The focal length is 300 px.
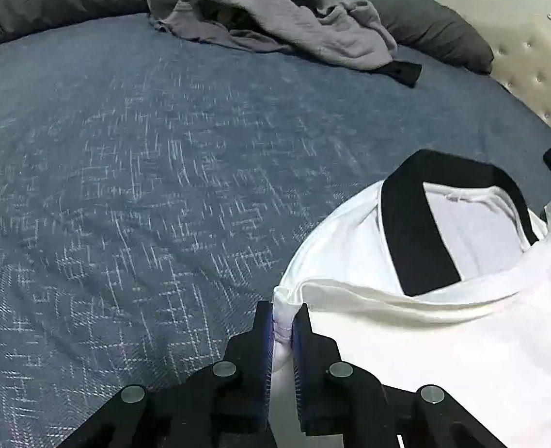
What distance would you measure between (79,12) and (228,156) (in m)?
0.552

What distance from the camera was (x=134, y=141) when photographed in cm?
20.8

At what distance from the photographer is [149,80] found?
0.913 feet

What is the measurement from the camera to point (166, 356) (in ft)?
0.389

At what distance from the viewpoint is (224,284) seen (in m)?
0.150

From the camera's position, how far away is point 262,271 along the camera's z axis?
0.161 m

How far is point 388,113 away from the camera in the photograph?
357mm

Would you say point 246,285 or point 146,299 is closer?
point 146,299

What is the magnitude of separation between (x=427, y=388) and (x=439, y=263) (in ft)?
0.449

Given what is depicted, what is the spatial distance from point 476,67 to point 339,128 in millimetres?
958

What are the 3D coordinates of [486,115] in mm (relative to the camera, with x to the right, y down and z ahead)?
(510, -267, 560)

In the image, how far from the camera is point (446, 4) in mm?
885

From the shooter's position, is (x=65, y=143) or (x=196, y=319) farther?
(x=65, y=143)

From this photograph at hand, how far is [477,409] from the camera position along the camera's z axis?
0.123m

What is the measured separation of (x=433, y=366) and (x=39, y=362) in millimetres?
205

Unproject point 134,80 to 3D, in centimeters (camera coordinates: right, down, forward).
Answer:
(-15.2, -15.6, 27.3)

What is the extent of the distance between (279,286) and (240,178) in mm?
87

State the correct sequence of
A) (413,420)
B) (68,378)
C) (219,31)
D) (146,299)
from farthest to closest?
(219,31), (146,299), (68,378), (413,420)

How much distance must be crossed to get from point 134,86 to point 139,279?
0.227m

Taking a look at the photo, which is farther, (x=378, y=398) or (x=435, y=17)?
(x=435, y=17)

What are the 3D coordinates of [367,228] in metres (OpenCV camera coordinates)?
(0.061, 0.003, 0.194)

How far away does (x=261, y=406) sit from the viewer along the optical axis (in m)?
0.065

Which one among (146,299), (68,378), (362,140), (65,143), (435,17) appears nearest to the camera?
(68,378)
